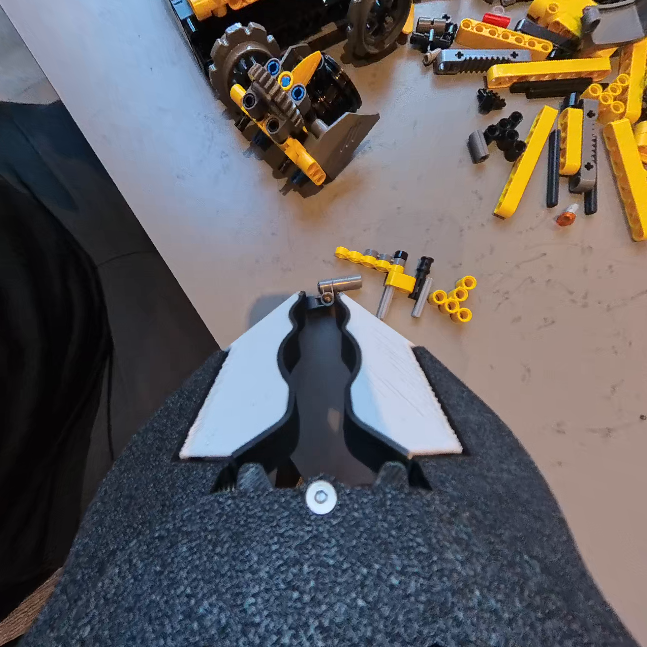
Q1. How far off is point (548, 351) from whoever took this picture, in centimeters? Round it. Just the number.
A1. 15

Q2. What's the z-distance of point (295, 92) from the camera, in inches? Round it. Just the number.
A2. 5

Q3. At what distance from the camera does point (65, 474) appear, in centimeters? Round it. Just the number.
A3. 21

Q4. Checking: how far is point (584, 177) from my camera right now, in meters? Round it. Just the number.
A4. 0.15

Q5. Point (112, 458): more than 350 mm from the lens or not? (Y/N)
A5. N.

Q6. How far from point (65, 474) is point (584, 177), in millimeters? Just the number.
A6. 405

